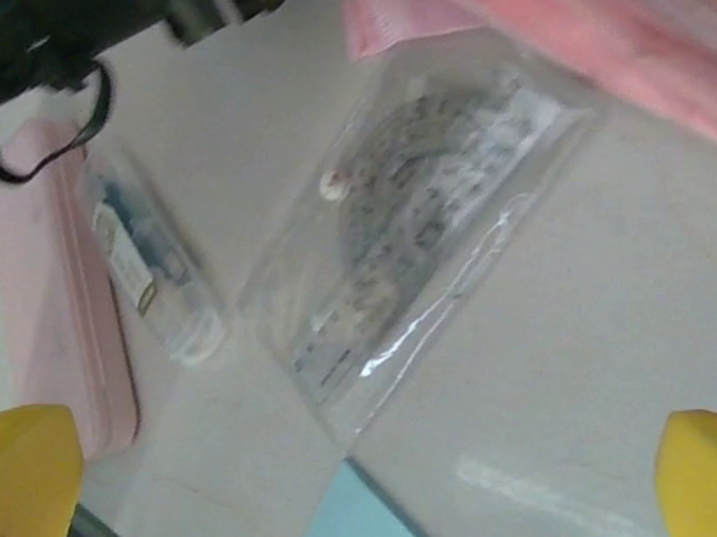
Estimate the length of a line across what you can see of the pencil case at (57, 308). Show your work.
Actual span ~ 15.9 cm
Edges: (33, 180), (85, 454)
Apparent span = sqrt((85 - 33)**2 + (454 - 180)**2) = 279 px
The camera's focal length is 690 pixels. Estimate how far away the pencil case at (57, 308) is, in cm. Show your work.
Depth = focal length * actual span / apparent span = 690 * 15.9 / 279 = 39.3 cm
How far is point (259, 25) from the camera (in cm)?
32.9
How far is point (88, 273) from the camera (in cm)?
39.0
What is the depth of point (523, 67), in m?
0.241
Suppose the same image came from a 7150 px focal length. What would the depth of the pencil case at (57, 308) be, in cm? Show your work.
Depth = focal length * actual span / apparent span = 7150 * 15.9 / 279 = 407.5 cm
